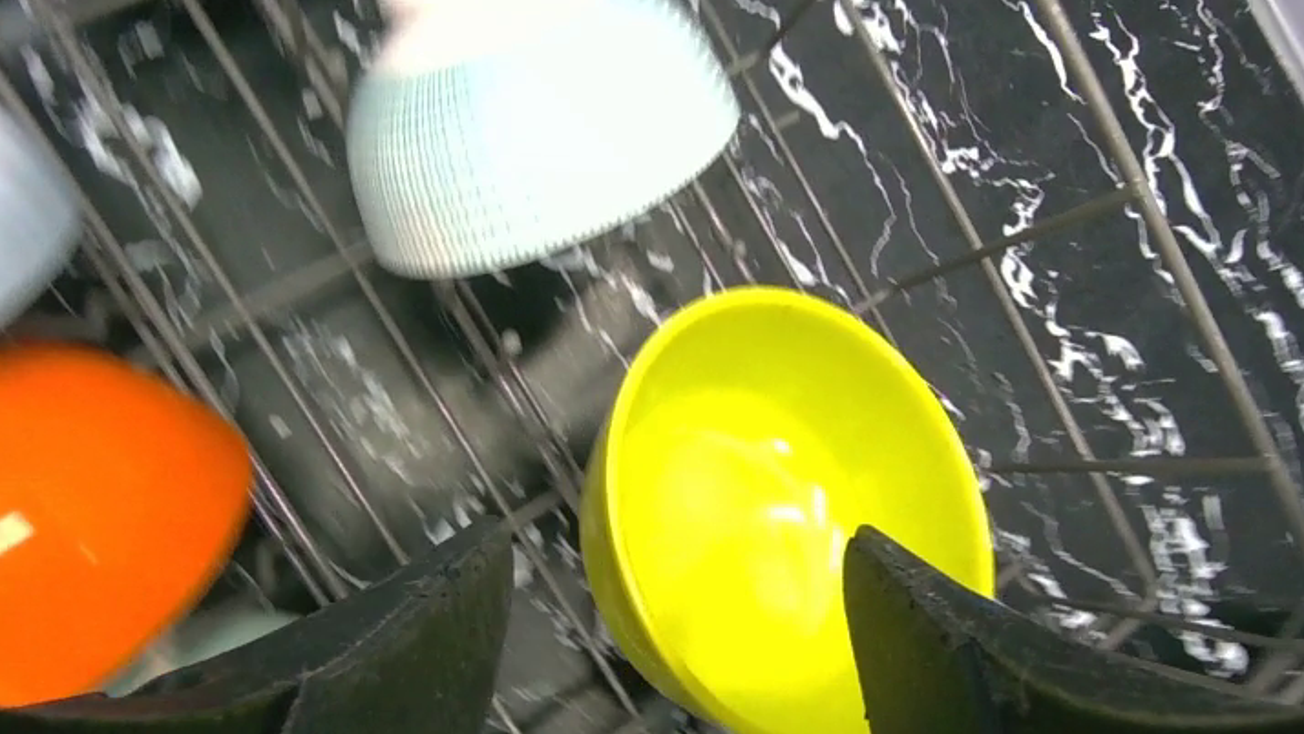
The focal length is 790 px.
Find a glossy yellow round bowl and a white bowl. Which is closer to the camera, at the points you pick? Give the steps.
Glossy yellow round bowl: pixel (778, 442), depth ≈ 22.8 cm
White bowl: pixel (548, 106), depth ≈ 18.0 cm
Comparison: 18.0 < 22.8
Closer: white bowl
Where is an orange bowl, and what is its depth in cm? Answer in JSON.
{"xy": [84, 466], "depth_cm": 17.9}
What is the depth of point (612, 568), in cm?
15.8
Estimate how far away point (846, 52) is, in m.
0.379
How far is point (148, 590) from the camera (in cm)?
18.1
